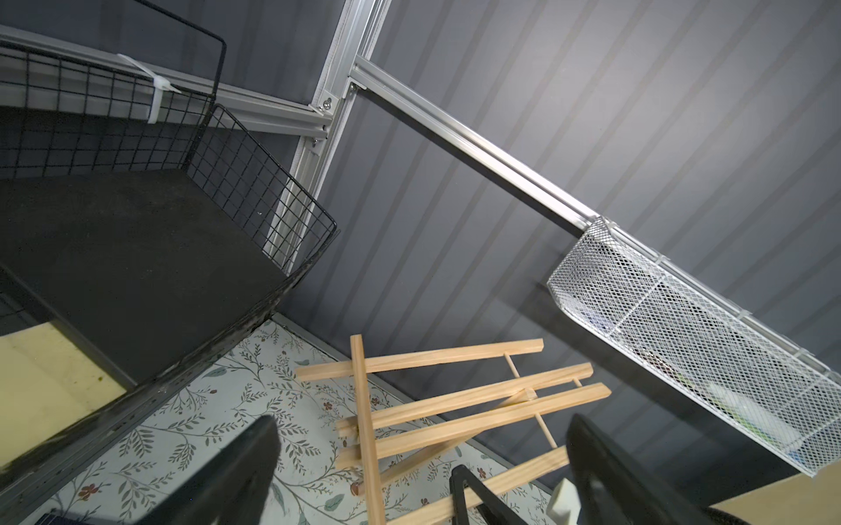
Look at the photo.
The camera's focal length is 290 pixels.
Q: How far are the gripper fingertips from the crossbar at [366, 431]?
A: It's 6.8 inches.
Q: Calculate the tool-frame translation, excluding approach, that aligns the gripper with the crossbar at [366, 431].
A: The gripper should go 1.7 inches to the left and 5.4 inches down.
